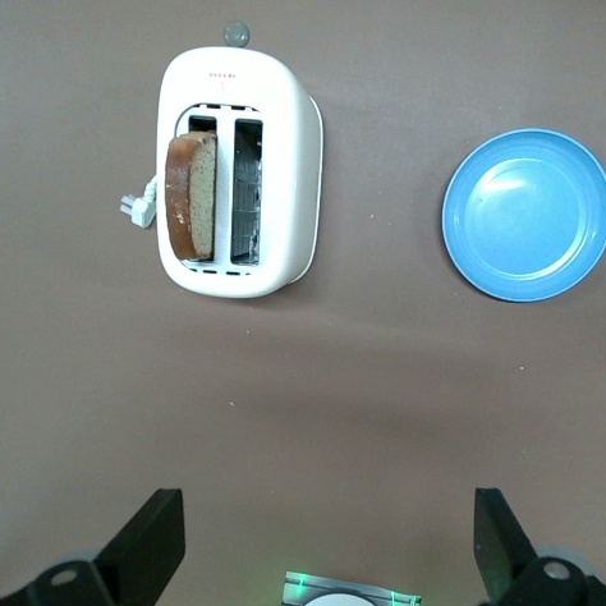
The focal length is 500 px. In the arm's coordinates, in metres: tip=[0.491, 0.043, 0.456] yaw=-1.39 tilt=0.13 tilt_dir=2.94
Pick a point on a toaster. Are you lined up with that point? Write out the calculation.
Toaster: at (234, 92)
Going straight down, the gripper lands at: (372, 282)
Error right in the image ~ -0.112 m
Error up in the image ~ 0.194 m
Image right, in the arm's axes = (cos(yaw), sin(yaw)) = (cos(-1.39), sin(-1.39)) = (0.180, -0.984)
Image up, in the arm's axes = (-sin(yaw), cos(yaw)) = (0.984, 0.180)
Move = error right * image right + error up * image up = -0.112 * (0.180, -0.984) + 0.194 * (0.984, 0.180) = (0.171, 0.145) m
Target = tip + move = (0.491, 0.043) + (0.171, 0.145) = (0.662, 0.188) m
Length of the move = sqrt(0.171**2 + 0.145**2) = 0.224 m
Lined up (within 0.02 m)? 0.224 >= 0.02, so no
